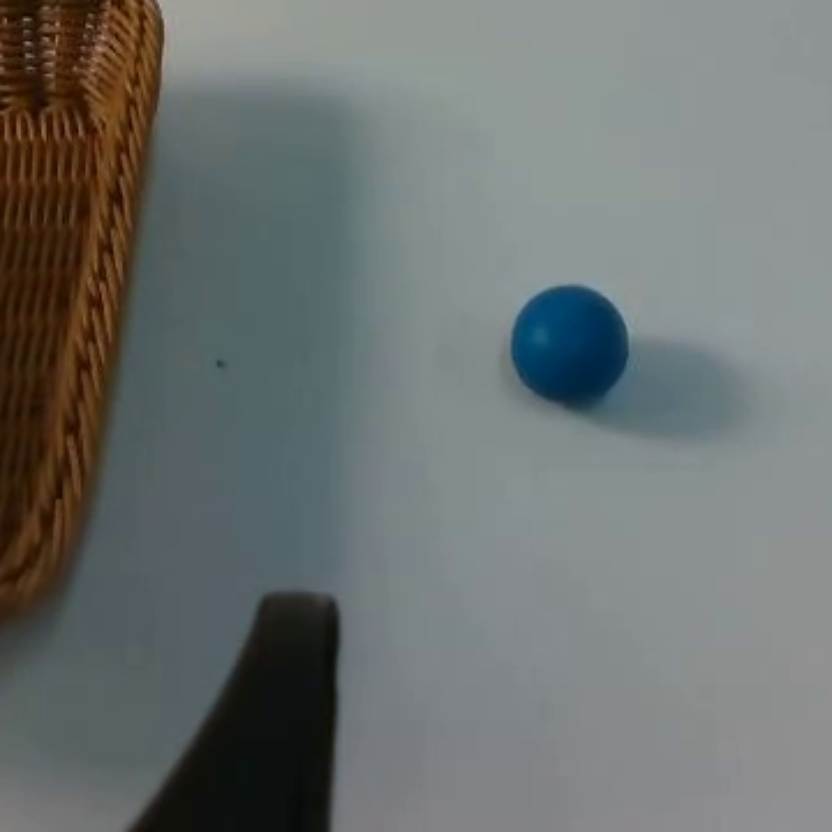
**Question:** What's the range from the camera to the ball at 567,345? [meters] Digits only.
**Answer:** 0.50

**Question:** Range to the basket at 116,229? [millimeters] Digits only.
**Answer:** 503

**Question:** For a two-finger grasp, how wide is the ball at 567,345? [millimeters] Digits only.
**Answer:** 43

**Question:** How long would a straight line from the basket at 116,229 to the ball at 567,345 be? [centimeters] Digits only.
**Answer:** 17

